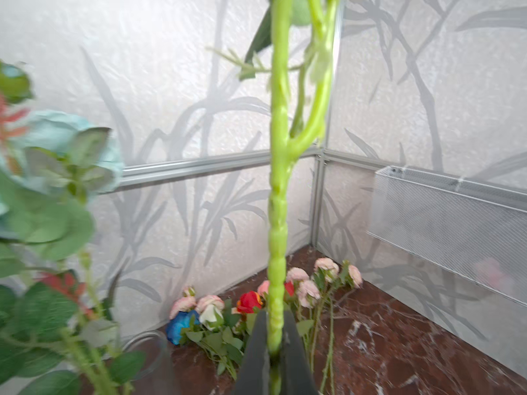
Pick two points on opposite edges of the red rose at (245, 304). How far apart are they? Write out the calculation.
Real span ≈ 6.1 cm
Edges: (237, 308), (260, 298)
Span in the image = sqrt((260 - 237)^2 + (308 - 298)^2) = 25 px
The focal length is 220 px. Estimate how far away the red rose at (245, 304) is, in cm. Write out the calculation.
Depth = focal length * real span / span in the image = 220 * 6.1 / 25 = 53.7 cm
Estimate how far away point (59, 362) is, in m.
0.160
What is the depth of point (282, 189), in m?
0.061
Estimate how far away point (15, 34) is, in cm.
32.6
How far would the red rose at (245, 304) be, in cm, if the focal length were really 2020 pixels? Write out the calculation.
Depth = focal length * real span / span in the image = 2020 * 6.1 / 25 = 492.9 cm
